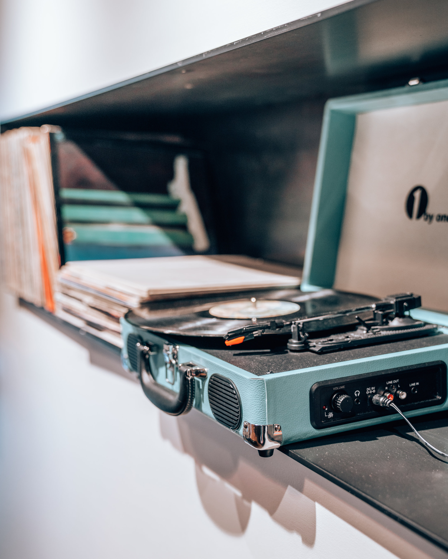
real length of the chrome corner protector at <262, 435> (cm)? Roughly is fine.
About 4 centimeters
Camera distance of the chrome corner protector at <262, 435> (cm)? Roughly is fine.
About 77 centimeters
